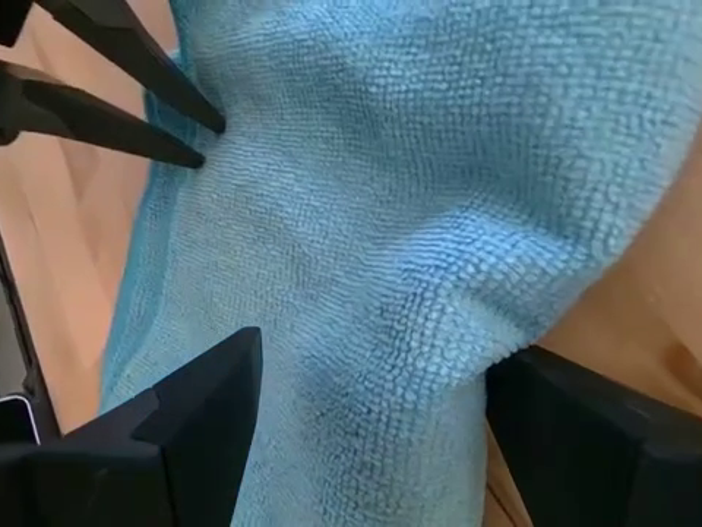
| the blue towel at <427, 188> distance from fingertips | 3.8cm. |
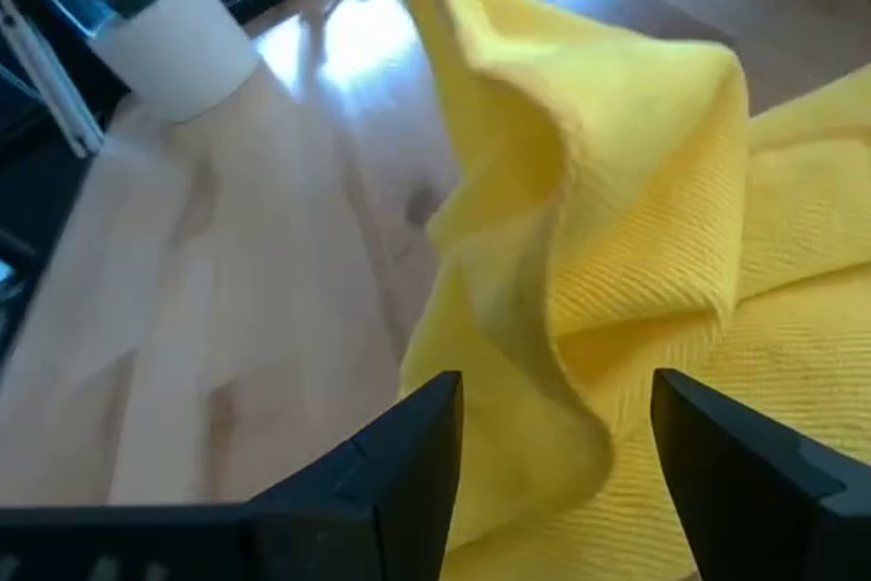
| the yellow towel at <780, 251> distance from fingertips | 8.5cm. |
